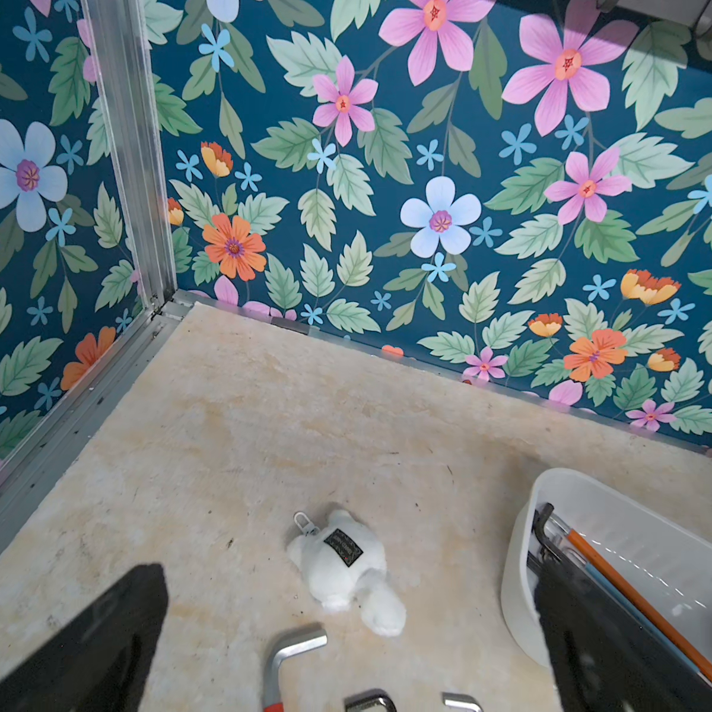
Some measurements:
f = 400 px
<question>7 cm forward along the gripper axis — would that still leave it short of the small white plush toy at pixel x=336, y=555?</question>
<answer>Yes.</answer>
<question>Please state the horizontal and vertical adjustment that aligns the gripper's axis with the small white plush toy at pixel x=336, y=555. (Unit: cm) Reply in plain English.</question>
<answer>In the end effector's frame, pointing the fingers straight at the small white plush toy at pixel x=336, y=555 calls for a shift of 1.9 cm to the left and 18.8 cm down.</answer>
